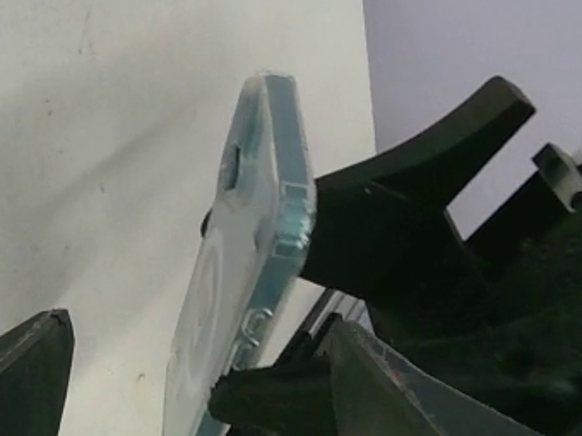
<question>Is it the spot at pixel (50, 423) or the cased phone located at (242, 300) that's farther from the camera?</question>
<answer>The cased phone located at (242, 300).</answer>
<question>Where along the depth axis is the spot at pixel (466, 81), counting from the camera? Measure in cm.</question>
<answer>Close to 70.4 centimeters.</answer>
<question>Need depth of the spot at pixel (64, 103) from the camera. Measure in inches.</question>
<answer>That's 12.4 inches.</answer>
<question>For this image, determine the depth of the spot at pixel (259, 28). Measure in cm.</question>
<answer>About 48.0 centimeters from the camera.</answer>
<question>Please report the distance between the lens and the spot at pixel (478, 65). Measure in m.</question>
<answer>About 0.692 meters from the camera.</answer>
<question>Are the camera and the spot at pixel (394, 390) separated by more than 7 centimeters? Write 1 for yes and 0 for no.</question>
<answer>1</answer>
